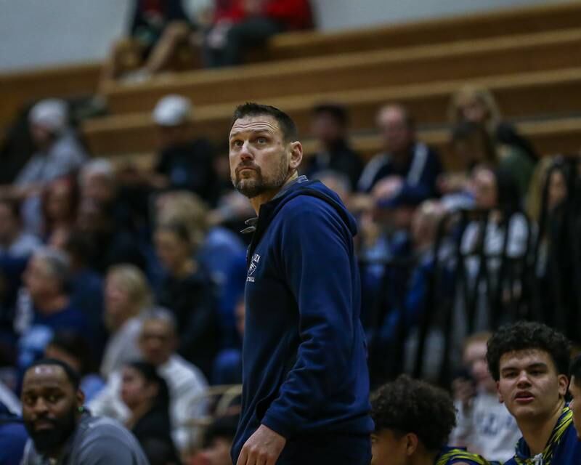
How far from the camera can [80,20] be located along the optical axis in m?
30.5

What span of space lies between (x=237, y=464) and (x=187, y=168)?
1497 cm

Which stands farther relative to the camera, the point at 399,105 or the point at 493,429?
the point at 399,105

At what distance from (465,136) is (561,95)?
5100 mm

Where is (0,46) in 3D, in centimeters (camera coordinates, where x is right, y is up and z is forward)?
(-355, 227, 3100)

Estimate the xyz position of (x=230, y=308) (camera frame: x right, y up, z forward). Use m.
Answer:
(-0.41, -0.51, 17.16)

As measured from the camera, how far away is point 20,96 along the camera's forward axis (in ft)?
97.5

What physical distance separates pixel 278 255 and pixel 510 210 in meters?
6.30

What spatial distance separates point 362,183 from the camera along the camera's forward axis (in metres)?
19.5

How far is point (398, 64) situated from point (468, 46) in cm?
88

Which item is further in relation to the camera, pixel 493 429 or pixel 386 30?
pixel 386 30

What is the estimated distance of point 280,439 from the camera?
21.5ft

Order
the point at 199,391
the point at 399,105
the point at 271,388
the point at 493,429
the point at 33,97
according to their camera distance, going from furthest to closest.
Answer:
the point at 33,97 → the point at 399,105 → the point at 199,391 → the point at 493,429 → the point at 271,388

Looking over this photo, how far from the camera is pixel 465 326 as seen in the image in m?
13.4

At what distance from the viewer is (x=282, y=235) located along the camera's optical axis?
6.88 m

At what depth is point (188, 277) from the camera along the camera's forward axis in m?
17.5

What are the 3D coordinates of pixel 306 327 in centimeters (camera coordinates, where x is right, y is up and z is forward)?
(4, -25, 666)

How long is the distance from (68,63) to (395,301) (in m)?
16.6

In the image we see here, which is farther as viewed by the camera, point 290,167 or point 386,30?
point 386,30

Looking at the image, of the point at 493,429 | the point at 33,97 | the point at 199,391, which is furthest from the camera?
the point at 33,97

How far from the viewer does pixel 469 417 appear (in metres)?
11.7

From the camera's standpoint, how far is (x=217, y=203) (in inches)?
837

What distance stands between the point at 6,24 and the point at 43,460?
71.2ft
